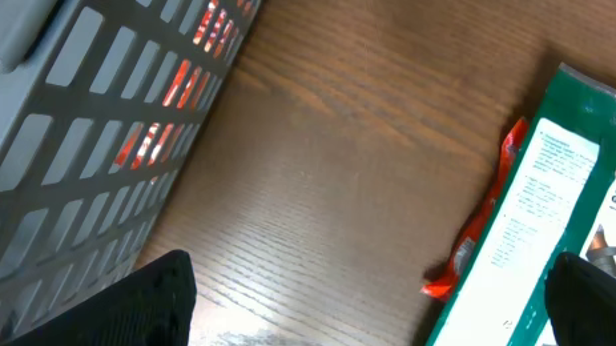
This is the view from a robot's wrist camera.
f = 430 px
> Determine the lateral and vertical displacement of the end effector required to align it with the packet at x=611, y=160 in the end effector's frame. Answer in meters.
right 0.187 meters, down 0.099 meters
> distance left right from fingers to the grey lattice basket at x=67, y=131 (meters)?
left 0.104 meters
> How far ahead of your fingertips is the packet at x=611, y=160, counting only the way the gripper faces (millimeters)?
213 millimeters
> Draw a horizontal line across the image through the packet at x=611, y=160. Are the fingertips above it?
no
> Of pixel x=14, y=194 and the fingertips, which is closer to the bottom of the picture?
the fingertips
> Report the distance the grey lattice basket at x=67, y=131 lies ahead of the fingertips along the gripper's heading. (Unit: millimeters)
61 millimeters
